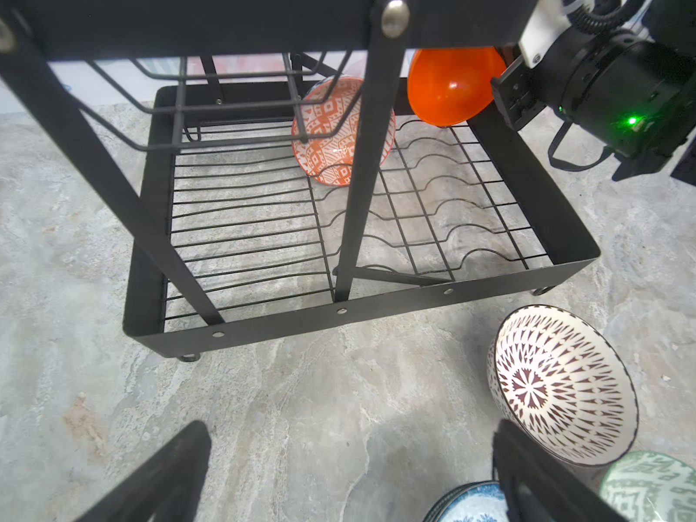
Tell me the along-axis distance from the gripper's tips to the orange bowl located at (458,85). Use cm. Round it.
Approx. 33 cm.
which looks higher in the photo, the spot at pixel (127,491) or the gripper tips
The gripper tips.
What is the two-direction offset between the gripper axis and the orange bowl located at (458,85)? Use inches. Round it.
5 in right; 4 in up.
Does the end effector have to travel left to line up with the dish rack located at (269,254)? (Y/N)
Y
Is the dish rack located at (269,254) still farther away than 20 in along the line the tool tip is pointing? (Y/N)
N
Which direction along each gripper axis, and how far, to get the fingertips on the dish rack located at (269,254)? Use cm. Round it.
9 cm left; 4 cm down; 23 cm forward.
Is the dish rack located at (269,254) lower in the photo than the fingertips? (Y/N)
N.
